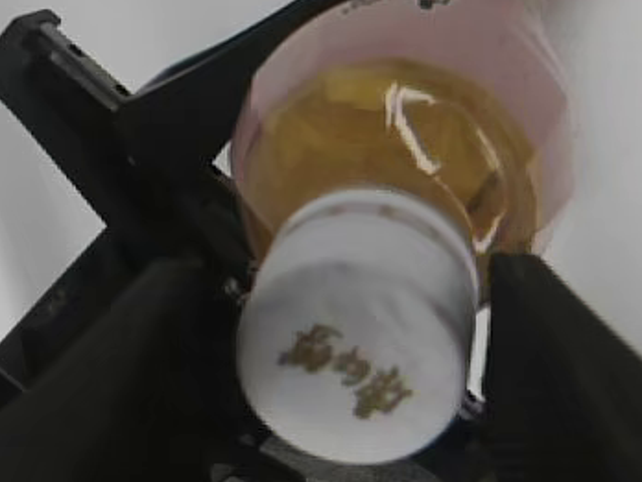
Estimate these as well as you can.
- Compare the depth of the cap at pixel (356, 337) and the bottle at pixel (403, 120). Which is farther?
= bottle
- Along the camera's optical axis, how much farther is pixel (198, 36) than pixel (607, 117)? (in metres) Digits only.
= 0.065
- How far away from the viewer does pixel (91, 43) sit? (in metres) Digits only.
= 0.409
